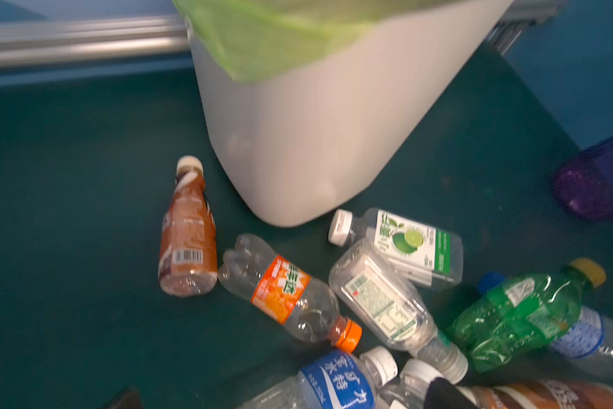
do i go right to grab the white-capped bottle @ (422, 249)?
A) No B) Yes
B)
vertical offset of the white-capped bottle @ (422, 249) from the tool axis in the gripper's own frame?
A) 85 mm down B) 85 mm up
A)
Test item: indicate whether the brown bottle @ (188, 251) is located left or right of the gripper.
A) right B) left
B)
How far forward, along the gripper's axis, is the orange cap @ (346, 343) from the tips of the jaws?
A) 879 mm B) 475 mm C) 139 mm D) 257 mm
C)
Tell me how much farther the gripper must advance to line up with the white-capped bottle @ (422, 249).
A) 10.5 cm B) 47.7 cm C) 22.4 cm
C)
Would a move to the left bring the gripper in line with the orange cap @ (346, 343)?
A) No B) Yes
A)
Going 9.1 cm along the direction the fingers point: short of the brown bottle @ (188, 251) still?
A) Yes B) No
A)
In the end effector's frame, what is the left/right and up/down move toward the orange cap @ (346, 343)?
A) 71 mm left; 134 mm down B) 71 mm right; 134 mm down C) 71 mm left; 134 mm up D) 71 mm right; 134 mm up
B)
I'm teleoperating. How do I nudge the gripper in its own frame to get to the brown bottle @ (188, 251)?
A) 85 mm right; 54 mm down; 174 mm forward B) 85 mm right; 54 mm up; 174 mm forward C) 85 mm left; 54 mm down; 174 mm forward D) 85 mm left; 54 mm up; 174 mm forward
C)
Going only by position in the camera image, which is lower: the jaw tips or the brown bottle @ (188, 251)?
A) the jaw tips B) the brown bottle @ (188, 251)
A)
